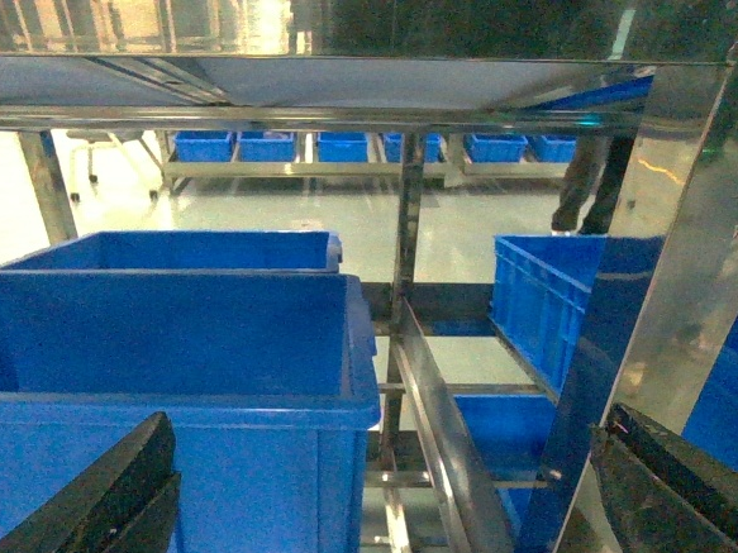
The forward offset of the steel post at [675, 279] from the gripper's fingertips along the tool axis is 3.5 inches.
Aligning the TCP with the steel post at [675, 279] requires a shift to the right.
